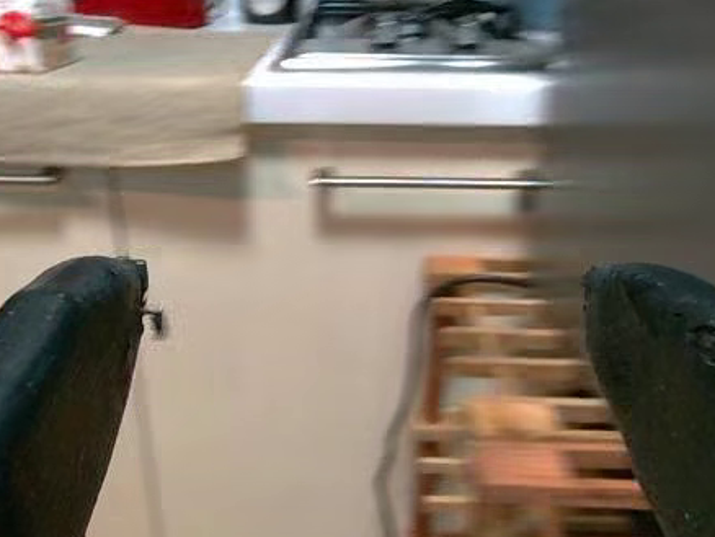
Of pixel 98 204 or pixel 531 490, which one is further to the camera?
pixel 98 204

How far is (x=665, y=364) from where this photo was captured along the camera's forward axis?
0.083 meters

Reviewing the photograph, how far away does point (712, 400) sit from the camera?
74 millimetres

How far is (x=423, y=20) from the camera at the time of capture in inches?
29.68

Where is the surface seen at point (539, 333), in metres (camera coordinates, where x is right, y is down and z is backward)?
(0.139, 0.049, -0.520)

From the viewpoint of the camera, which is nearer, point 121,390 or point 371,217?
point 121,390

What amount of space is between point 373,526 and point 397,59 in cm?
53.6

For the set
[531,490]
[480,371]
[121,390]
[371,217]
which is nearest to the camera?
[121,390]

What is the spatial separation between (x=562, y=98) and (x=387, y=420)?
386 millimetres

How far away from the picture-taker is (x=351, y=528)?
2.649 ft

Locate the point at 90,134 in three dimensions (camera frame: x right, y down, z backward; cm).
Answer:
(-22.9, -11.5, -54.8)

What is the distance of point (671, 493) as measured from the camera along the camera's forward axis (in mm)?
84

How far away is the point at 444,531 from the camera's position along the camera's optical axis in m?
0.764

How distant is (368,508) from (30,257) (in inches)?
18.39

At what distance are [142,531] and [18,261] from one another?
14.63 inches

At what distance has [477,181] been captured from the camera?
59.4cm

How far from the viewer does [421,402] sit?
698 mm

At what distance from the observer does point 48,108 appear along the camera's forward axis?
54.0 centimetres

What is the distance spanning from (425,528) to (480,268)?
333 millimetres

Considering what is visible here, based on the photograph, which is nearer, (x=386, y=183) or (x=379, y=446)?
(x=386, y=183)

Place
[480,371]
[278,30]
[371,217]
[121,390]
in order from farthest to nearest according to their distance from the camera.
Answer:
[278,30]
[371,217]
[480,371]
[121,390]

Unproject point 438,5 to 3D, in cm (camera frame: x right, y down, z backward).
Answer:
(10.6, -34.2, -84.3)

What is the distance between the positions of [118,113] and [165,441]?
1.236ft
